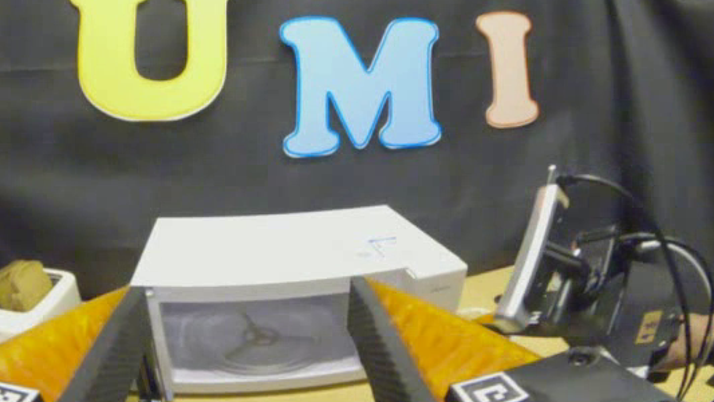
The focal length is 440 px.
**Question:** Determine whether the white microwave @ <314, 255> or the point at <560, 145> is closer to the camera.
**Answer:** the white microwave @ <314, 255>

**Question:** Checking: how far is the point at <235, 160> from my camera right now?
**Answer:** ~82.1 cm

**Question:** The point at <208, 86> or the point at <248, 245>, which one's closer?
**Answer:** the point at <248, 245>

